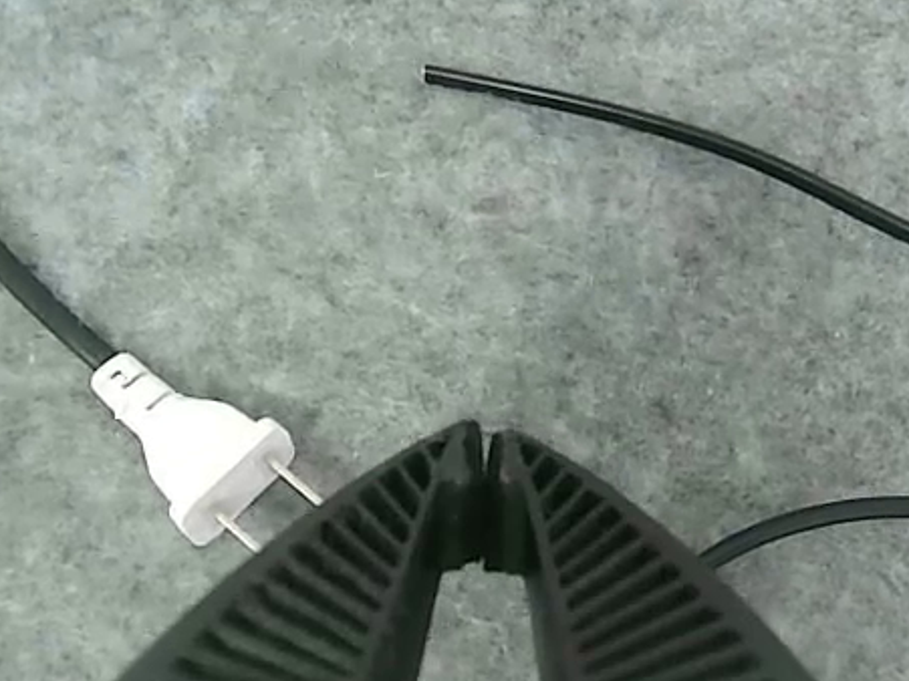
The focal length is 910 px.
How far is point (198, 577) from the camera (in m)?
0.171
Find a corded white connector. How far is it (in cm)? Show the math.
Location: (214, 458)
Endpoints: (149, 475), (247, 415)
Apparent span = √((247 − 149)² + (475 − 415)²) = 115 px
Actual span ≈ 2.0 cm
Depth = focal length × actual span / apparent span = 910 × 2.0 / 115 = 15.8 cm
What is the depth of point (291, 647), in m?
0.088
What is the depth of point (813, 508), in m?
0.180
